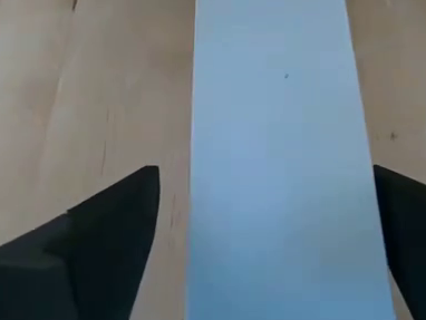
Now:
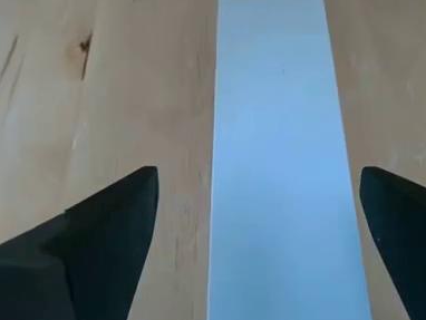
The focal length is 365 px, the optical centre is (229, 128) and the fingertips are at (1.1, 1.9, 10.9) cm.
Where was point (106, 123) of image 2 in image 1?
[98, 61]
